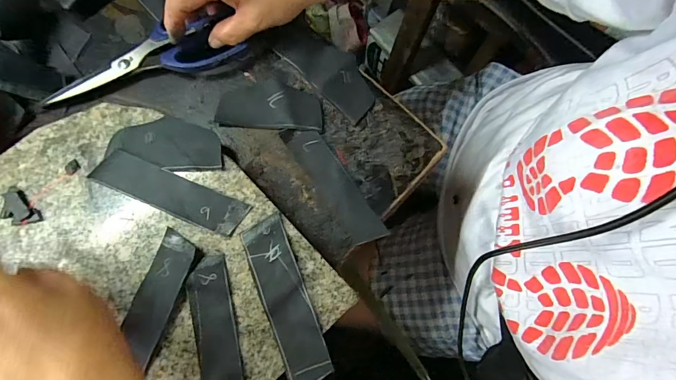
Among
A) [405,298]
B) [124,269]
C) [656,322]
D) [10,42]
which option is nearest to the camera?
[656,322]

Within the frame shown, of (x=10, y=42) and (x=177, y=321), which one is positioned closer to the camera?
(x=177, y=321)

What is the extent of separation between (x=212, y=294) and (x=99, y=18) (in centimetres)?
28.5

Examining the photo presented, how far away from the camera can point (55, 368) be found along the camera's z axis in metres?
0.175

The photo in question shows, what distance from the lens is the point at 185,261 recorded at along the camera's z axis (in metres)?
0.269

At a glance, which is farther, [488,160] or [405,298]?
[405,298]

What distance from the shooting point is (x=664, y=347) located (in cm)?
20.0

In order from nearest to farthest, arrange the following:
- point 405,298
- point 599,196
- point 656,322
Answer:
point 656,322, point 599,196, point 405,298

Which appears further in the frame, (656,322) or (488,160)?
(488,160)

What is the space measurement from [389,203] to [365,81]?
113 millimetres

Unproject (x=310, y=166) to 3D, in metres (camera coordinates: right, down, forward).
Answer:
(-0.023, -0.020, 0.313)

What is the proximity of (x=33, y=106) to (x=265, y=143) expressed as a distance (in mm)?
203

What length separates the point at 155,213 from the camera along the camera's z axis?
28.3 centimetres

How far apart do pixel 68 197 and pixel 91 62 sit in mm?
135

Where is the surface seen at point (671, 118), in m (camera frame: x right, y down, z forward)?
(0.180, -0.039, 0.201)

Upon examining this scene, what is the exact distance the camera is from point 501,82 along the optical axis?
48.6cm

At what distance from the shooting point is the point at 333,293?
27.1 cm

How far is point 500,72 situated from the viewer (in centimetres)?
48.4

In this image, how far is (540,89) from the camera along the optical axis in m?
0.408

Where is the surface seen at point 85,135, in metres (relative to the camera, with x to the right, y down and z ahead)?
(-0.204, -0.044, 0.300)

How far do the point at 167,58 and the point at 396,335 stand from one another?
40.4 cm

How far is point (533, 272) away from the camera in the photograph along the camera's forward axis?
0.998ft

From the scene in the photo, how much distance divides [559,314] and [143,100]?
1.248 ft
